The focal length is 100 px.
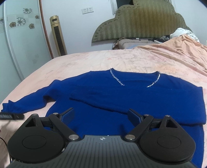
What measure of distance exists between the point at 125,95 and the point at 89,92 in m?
0.11

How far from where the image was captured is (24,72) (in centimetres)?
82.5

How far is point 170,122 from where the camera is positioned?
0.239ft

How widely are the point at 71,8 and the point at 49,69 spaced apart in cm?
120.1

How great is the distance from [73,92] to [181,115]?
30.8cm

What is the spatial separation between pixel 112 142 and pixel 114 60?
47.7 centimetres

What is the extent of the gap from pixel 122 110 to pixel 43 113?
231mm

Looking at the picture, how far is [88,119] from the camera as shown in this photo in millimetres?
206

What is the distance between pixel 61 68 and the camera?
0.52 metres

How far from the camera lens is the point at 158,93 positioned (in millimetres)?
237

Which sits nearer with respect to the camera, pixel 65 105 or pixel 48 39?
pixel 65 105

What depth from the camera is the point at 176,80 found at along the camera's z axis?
264mm

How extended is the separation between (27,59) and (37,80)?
751 mm

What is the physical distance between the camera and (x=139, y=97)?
24.0 centimetres

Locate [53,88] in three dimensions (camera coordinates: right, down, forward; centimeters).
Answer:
(-16.2, 0.6, 28.4)

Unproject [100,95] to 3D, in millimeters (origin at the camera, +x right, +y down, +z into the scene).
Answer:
(-7, 26, 266)

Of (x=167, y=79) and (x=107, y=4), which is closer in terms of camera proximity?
(x=167, y=79)

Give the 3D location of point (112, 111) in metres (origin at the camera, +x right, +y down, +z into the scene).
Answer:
(0.023, 0.057, 0.217)

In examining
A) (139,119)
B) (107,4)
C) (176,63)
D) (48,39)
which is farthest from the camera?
(48,39)

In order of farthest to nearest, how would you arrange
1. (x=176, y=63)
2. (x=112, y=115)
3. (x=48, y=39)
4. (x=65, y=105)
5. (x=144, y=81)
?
(x=48, y=39) > (x=176, y=63) > (x=144, y=81) > (x=65, y=105) > (x=112, y=115)

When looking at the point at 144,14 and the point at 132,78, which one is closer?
the point at 132,78

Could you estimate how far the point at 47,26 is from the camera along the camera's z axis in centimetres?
116.5

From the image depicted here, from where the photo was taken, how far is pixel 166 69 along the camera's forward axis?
0.34m
